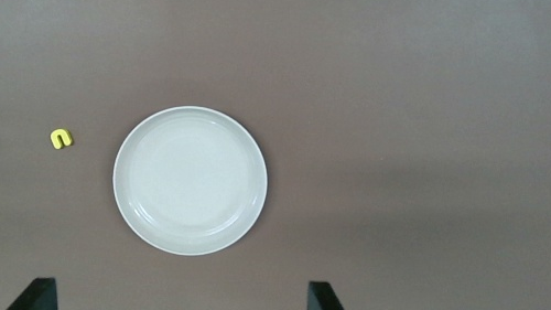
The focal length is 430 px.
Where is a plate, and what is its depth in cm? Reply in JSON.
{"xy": [191, 177], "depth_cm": 56.7}
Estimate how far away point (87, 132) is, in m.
0.57
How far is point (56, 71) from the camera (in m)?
0.56
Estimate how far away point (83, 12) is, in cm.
54.2
